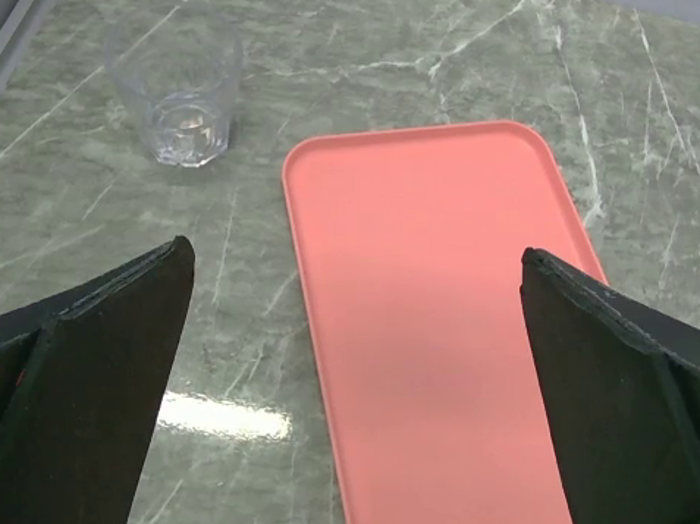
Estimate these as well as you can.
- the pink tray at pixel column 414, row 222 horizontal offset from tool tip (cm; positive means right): 3
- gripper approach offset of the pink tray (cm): 17
